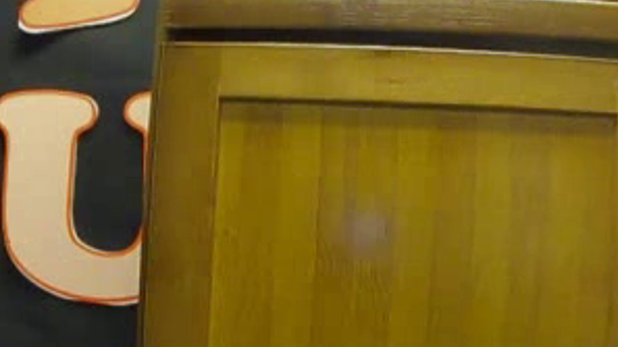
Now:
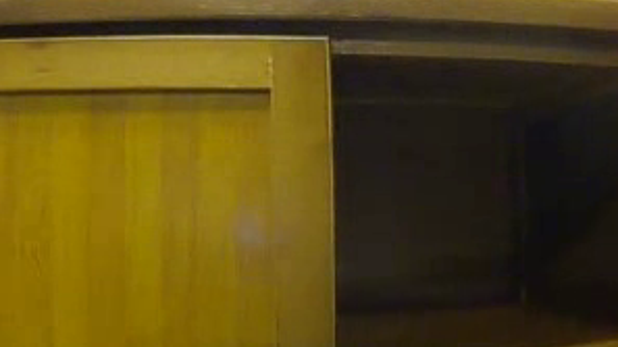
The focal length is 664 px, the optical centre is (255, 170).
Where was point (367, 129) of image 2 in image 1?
hidden
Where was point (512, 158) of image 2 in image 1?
out of view
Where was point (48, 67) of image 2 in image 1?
[398, 77]
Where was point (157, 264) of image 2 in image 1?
[501, 290]
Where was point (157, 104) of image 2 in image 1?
[511, 123]
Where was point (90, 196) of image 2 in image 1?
[439, 217]
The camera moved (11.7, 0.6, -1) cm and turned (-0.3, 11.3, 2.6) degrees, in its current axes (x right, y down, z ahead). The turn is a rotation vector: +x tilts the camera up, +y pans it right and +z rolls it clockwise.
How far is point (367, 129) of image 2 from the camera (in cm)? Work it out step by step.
In image 1: hidden, so can't triangulate
Estimated depth ≈ 66.7 cm
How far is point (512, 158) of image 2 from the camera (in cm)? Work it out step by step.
In image 1: out of view, so can't triangulate
Estimated depth ≈ 67.3 cm
